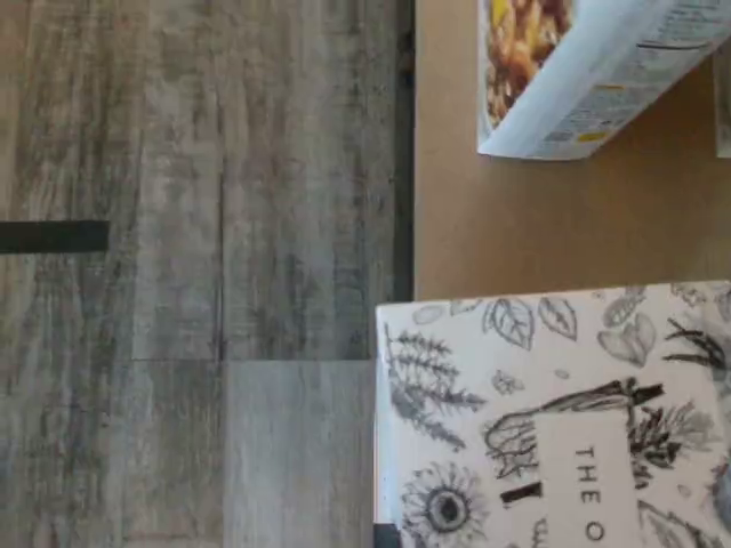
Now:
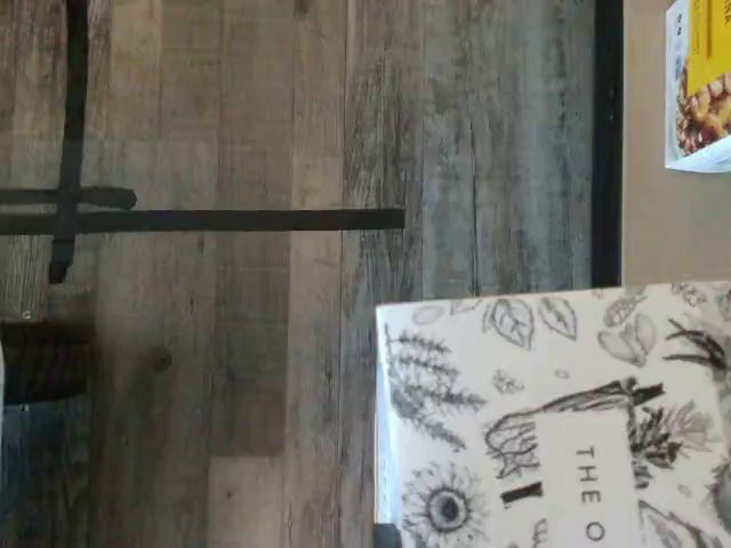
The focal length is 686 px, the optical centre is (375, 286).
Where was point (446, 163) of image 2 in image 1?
[177, 153]
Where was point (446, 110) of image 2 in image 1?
[179, 75]
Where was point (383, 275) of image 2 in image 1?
[69, 325]
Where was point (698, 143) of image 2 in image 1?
[507, 99]
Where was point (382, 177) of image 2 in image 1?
[75, 173]
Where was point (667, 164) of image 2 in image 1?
[479, 148]
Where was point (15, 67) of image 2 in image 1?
out of view
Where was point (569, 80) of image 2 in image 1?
[363, 40]
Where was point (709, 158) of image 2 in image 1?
[531, 127]
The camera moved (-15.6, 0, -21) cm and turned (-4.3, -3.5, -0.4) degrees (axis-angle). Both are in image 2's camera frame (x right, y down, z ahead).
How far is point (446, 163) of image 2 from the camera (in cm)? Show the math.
Match in image 1: (177, 153)
Lens distortion: small
Corrected for the turn = (177, 153) rotated by (4.3, 3.5, 0.4) degrees = (220, 100)
Disparity in x = 220 - 446 = -226 px
Pixels from centre = 220 - 375 = -155 px
Depth = (focal length * move right - pixels from centre * move ahead) / disparity = (686 * (-15.6) - (-155) * (-21)) / (-226) = (-10701.6 - 3255) / (-226) = -13956.6 / (-226) = 61.8 cm
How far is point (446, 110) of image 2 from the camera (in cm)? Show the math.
Match in image 1: (179, 75)
Lens distortion: small
Corrected for the turn = (179, 75) rotated by (4.3, 3.5, 0.4) degrees = (221, 20)
Disparity in x = 221 - 446 = -225 px
Pixels from centre = 221 - 375 = -154 px
Depth = (focal length * move right - pixels from centre * move ahead) / disparity = (686 * (-15.6) - (-154) * (-21)) / (-225) = (-10701.6 - 3234) / (-225) = -13935.6 / (-225) = 61.9 cm
